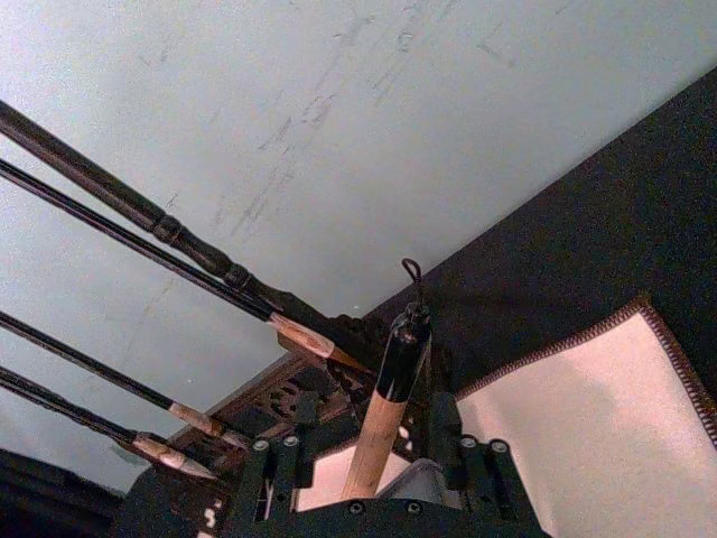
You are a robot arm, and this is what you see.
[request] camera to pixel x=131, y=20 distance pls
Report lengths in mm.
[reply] around 302 mm
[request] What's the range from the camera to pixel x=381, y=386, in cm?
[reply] around 16.4 cm
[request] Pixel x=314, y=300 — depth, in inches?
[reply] around 18.4 in
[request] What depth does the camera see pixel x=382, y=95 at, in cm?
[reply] around 31.6 cm
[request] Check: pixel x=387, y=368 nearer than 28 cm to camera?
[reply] yes
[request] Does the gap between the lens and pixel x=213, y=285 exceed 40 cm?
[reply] no
